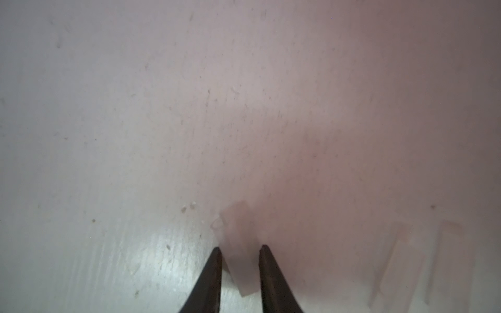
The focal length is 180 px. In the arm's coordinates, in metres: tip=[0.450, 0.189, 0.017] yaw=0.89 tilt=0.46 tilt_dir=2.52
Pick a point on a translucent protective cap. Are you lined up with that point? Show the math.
Translucent protective cap: at (238, 230)
Spot straight below the gripper: (243, 251)
Offset right in the image ~ -0.002 m
Offset up in the image ~ 0.011 m
Image right, in the arm's axes = (cos(yaw), sin(yaw)) = (cos(0.89), sin(0.89)) = (0.629, 0.777)
Image up, in the arm's axes = (-sin(yaw), cos(yaw)) = (-0.777, 0.629)
Move = offset right * image right + offset up * image up = -0.002 * (0.629, 0.777) + 0.011 * (-0.777, 0.629) = (-0.010, 0.005) m
Target = tip + move = (0.450, 0.189) + (-0.010, 0.005) = (0.440, 0.194) m
Length of the move = sqrt((-0.010)**2 + 0.005**2) = 0.011 m
Lined up (within 0.02 m)? 0.011 < 0.02, so yes
